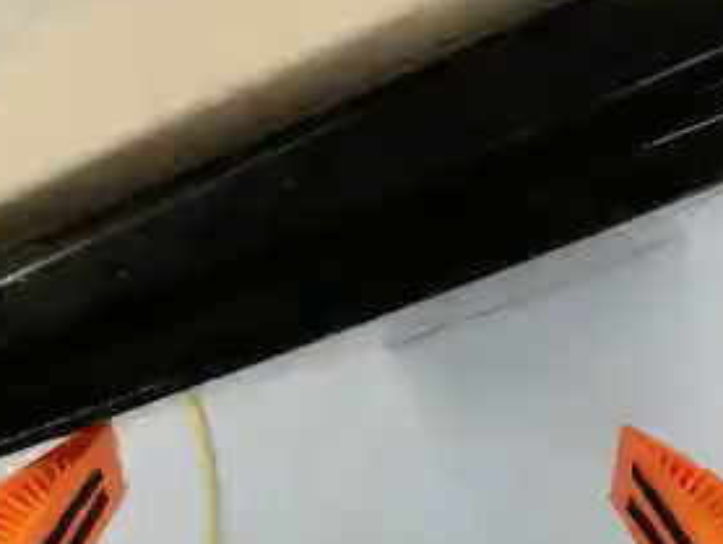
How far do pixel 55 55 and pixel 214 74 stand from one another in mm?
35

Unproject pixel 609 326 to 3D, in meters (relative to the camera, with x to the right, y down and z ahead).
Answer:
(0.345, 0.077, 0.854)

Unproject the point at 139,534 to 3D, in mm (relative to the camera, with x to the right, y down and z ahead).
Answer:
(-352, 417, 958)

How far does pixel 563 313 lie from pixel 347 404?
33.6 centimetres

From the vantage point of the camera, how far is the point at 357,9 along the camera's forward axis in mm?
115

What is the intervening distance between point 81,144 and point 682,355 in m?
0.887

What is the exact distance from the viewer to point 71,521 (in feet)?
0.486

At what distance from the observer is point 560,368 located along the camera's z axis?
859 mm

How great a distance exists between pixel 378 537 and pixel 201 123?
0.872 metres

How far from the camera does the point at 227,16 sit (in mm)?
120

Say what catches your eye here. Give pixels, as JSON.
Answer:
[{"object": "door", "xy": [550, 136]}]

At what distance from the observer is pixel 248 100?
0.123 metres

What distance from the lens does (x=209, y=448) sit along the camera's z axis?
94.5 centimetres

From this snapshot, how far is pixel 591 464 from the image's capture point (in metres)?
0.846

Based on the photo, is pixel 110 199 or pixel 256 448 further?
pixel 256 448

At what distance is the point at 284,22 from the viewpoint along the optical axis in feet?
0.386

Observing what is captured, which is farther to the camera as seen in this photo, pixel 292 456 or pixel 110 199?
pixel 292 456
